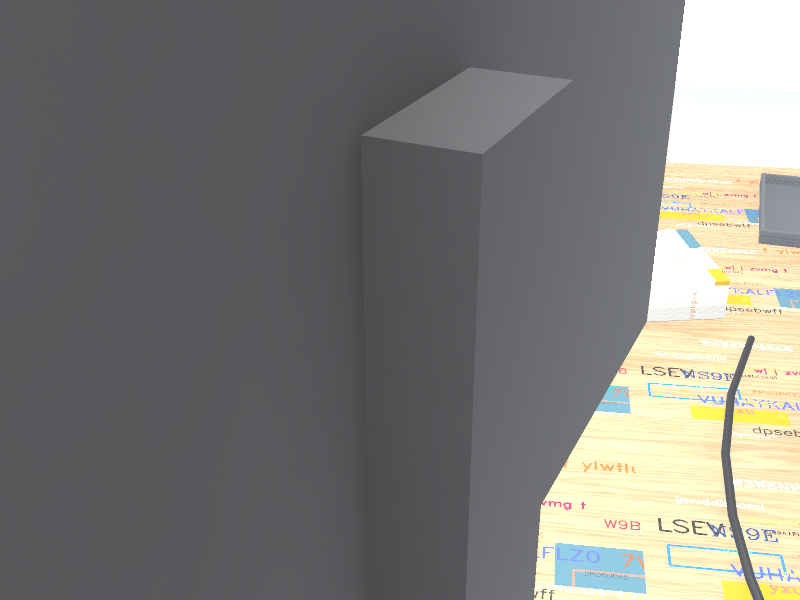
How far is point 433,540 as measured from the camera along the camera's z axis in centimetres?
24.1

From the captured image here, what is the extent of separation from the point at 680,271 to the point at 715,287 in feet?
0.084

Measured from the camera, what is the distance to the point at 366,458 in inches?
9.59

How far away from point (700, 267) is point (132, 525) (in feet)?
2.048

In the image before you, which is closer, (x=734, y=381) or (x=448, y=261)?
(x=448, y=261)

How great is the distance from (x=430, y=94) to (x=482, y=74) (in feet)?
0.066

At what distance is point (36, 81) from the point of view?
0.128m

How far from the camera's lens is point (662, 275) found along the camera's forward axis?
0.723 meters

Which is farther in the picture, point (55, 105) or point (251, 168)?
point (251, 168)

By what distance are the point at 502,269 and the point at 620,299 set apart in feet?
0.859

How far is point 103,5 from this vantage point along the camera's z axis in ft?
0.445

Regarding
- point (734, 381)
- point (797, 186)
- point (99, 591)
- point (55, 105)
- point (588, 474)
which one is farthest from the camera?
point (797, 186)

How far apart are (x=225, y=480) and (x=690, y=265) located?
59.9cm

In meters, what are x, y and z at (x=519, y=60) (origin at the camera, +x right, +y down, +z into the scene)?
(0.032, -0.064, 0.285)

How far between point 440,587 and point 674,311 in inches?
20.19

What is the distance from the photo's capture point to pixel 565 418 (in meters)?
0.419

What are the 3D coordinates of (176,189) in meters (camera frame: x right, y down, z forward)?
(-0.033, -0.016, 0.157)

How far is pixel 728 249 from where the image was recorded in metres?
0.834

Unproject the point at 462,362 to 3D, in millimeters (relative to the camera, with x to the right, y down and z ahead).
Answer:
(13, 13, 217)

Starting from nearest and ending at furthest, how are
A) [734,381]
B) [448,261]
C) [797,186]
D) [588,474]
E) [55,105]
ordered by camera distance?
[55,105], [448,261], [588,474], [734,381], [797,186]

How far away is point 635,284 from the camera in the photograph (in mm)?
496

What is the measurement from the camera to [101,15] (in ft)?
0.445

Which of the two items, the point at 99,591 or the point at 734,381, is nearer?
the point at 99,591
